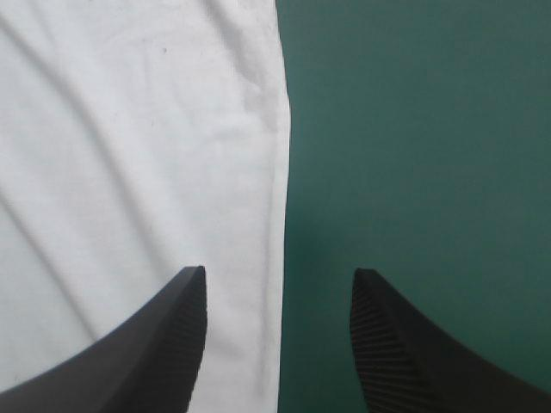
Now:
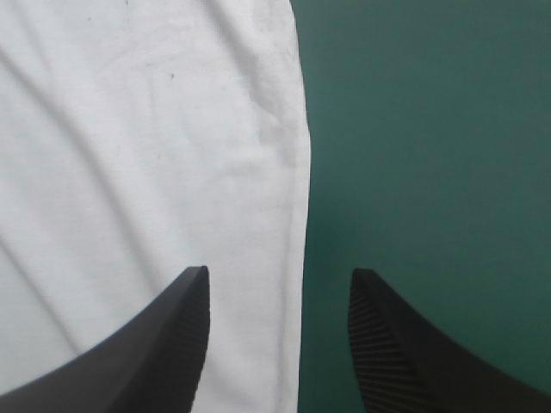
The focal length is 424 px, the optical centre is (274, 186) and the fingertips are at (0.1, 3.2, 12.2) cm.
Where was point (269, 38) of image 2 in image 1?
[251, 14]
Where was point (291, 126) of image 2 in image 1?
[272, 93]
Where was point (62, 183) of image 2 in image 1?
[63, 149]
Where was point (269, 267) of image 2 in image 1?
[254, 225]
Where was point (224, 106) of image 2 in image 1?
[212, 77]
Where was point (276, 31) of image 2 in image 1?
[258, 8]
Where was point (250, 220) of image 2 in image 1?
[235, 181]
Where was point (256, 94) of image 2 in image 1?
[240, 65]
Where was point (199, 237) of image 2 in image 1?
[189, 197]
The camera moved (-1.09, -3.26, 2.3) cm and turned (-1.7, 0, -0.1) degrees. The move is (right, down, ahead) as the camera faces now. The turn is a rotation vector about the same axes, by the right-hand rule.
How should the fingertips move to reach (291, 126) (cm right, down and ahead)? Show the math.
In image 1: (272, 93)
Lens distortion: small
Corrected for the turn = (272, 93) rotated by (1.7, 0, 0.1) degrees = (272, 80)
Shift in y = 80 - 126 = -46 px
Pixels from centre = 80 - 186 = -106 px
Depth = (focal length × move down - pixels from centre × move ahead) / shift = (424 × (-3.26) - (-106) × 2.3) / (-46) = (-1382.24 - (-243.8)) / (-46) = -1138.44 / (-46) = 24.7 cm
Right of the camera = (x - centre x) × depth / focal length = (291 - 274) × 24.7 / 424 = 1.0 cm
Down from the camera = (y - centre y) × depth / focal length = (126 - 186) × 24.7 / 424 = -3.5 cm
Offset = (right, down, depth) - fingertips = (1.0, -3.5, 24.7) - (0.1, 3.2, 12.2) = (0.9, -6.7, 12.5) cm
Between the fingers? no
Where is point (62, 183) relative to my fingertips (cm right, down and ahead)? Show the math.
In image 1: (63, 149)
Lens distortion: small
Corrected for the turn = (63, 149) rotated by (1.7, 0, 0.1) degrees = (62, 136)
Shift in y = 136 - 183 = -47 px
Pixels from centre = 136 - 186 = -50 px
Depth = (focal length × move down - pixels from centre × move ahead) / shift = (424 × (-3.26) - (-50) × 2.3) / (-47) = (-1382.24 - (-115)) / (-47) = -1267.24 / (-47) = 27.0 cm
Right of the camera = (x - centre x) × depth / focal length = (62 - 274) × 27.0 / 424 = -13.5 cm
Down from the camera = (y - centre y) × depth / focal length = (183 - 186) × 27.0 / 424 = -0.2 cm
Offset = (right, down, depth) - fingertips = (-13.5, -0.2, 27.0) - (0.1, 3.2, 12.2) = (-13.6, -3.4, 14.8) cm
Between the fingers? no
